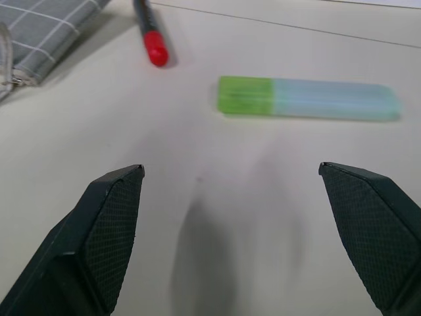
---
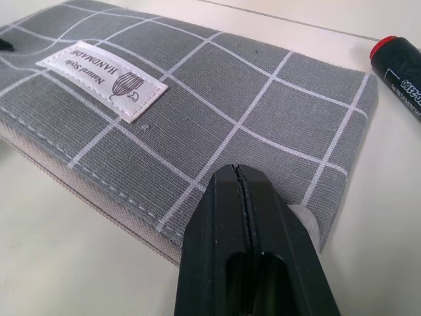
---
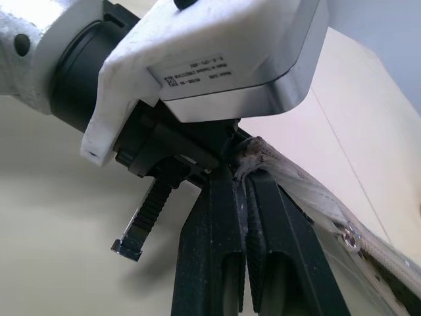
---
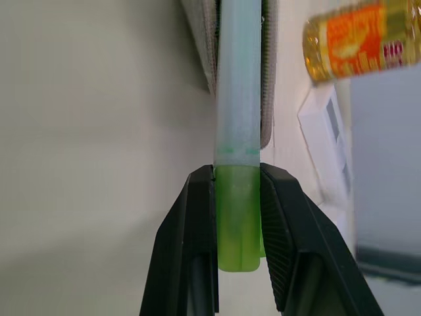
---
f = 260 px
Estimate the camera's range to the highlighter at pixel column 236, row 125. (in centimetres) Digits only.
9.0
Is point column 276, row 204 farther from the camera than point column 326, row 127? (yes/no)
No
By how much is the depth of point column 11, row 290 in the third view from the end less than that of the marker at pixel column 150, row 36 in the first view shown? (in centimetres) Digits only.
11.4
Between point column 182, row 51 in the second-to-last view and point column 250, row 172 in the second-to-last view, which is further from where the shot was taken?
point column 250, row 172 in the second-to-last view
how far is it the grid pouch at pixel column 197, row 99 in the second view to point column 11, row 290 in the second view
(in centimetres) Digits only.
10.3
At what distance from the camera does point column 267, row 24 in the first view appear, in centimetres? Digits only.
25.9
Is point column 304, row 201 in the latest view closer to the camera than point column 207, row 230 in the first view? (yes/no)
Yes
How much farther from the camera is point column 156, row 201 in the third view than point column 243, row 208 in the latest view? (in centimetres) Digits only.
2.2
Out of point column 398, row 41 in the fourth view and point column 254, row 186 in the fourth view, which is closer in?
point column 254, row 186 in the fourth view
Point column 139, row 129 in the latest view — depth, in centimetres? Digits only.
13.9
